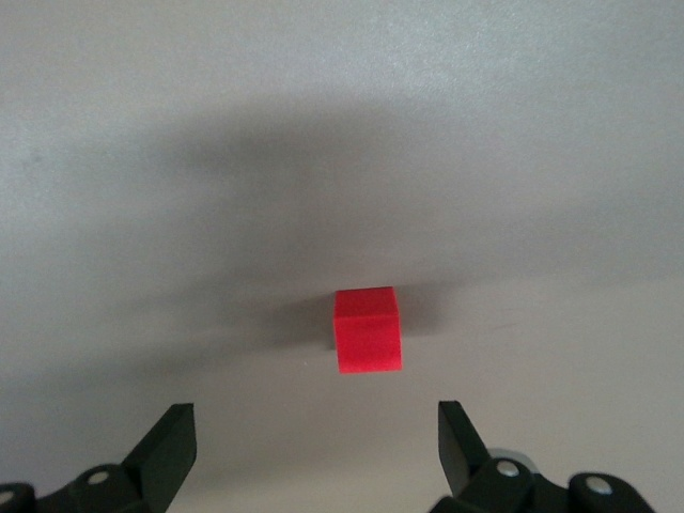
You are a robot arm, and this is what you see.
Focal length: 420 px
How wide do my fingers need to spread to hold the small red cube in m? Answer in a sentence. -> It's about 0.036 meters across.
Compute the depth of the small red cube in camera coordinates. Answer in m. Tell me briefly. -> Approximately 0.222 meters.
